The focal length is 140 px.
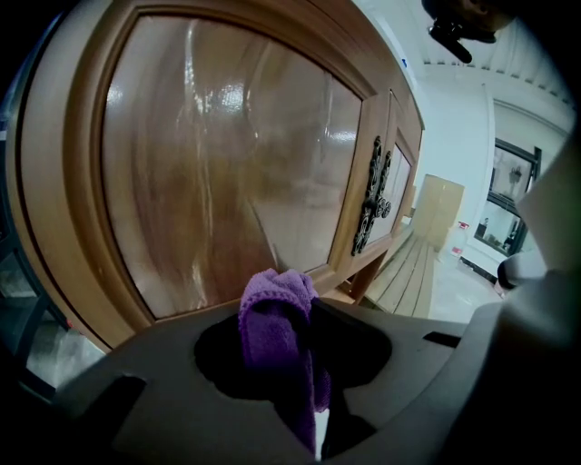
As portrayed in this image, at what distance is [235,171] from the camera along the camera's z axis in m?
0.07

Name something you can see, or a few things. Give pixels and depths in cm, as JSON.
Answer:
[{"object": "ornate metal handles", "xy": [370, 196], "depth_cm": 13.7}, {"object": "glossy cabinet door", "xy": [218, 173], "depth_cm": 6.0}, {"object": "purple cloth", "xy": [278, 322], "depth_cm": 7.3}]

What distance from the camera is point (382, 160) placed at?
0.13 metres

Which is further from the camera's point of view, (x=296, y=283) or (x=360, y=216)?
(x=360, y=216)

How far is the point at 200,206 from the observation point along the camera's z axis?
61 mm

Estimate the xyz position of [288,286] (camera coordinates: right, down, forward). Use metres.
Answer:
(-0.001, 0.036, 0.085)

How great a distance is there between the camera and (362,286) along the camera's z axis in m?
0.45

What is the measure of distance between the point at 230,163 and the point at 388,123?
7.12 inches

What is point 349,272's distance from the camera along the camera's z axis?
8.00 inches

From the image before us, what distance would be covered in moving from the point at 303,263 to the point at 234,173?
3.90 inches

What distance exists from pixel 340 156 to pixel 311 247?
3.33 inches

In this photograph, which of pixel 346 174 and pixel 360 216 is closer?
pixel 346 174

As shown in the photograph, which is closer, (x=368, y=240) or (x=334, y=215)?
(x=334, y=215)

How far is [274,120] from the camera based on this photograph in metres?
0.06

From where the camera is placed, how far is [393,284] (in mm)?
611

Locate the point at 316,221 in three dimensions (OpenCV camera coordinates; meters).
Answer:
(0.023, -0.008, 0.116)

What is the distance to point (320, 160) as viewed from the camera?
0.09m

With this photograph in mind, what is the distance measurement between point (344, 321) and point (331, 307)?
1.6cm
